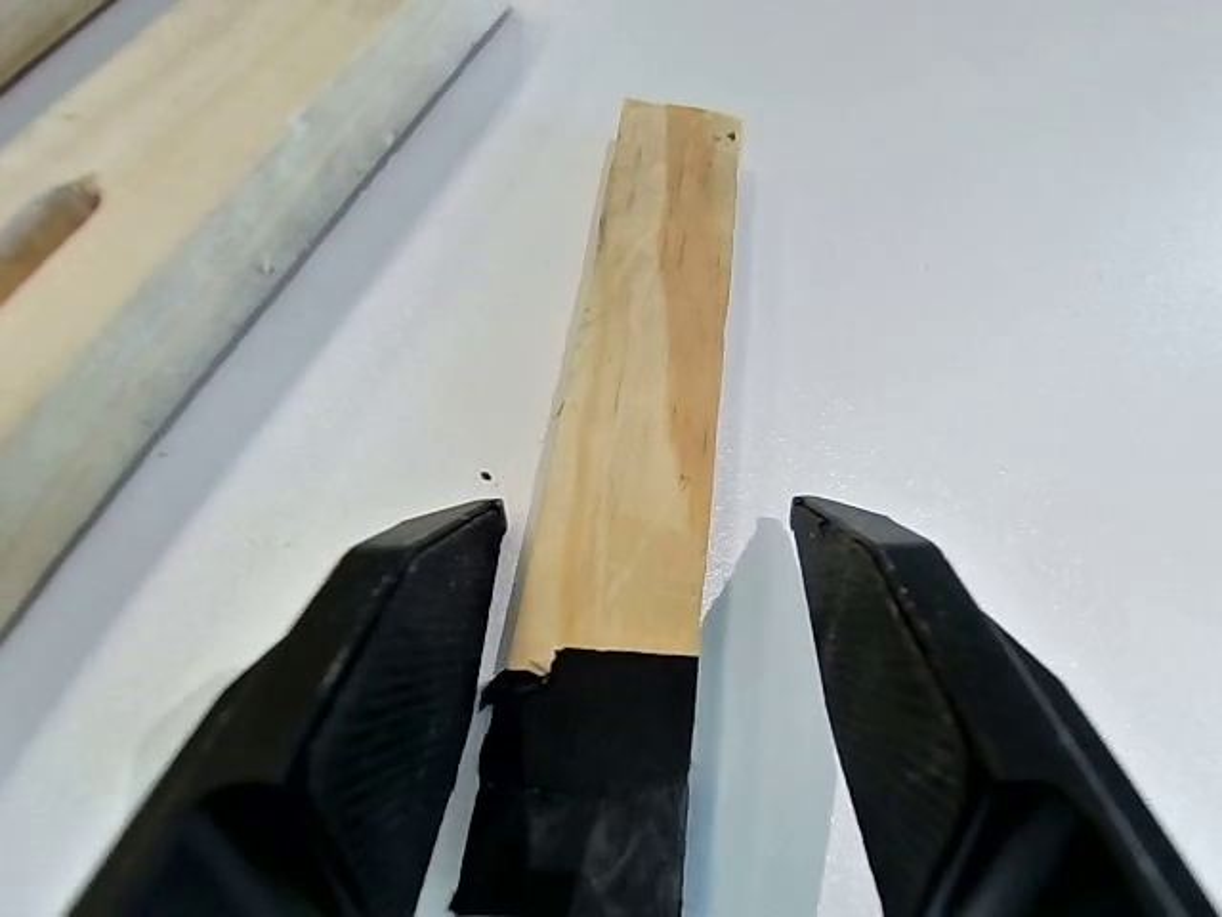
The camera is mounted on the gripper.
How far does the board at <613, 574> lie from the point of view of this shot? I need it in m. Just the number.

0.088

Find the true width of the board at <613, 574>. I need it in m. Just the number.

0.029

